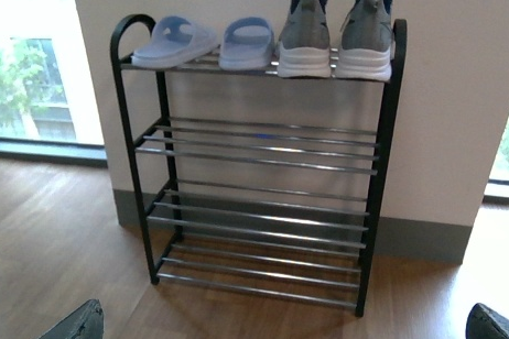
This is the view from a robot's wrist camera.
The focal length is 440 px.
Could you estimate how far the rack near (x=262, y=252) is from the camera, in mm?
Maybe 1151 mm.
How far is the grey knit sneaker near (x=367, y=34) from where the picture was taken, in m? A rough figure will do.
Approximately 0.67 m.
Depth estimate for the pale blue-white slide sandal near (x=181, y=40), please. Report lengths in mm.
Depth: 809 mm.
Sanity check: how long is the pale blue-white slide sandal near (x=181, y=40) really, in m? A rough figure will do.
My estimate is 0.15 m.
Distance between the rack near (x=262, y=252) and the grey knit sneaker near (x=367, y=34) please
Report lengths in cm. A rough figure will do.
They're about 62 cm apart.
